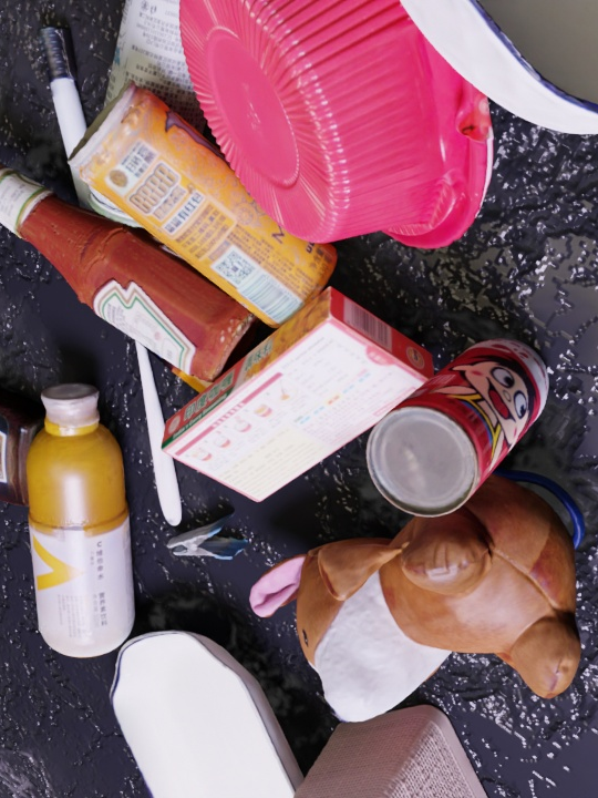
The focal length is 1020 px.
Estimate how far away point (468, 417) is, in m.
0.478
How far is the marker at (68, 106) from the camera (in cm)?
63.3
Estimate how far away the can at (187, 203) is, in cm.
54.8
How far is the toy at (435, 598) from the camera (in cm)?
56.3
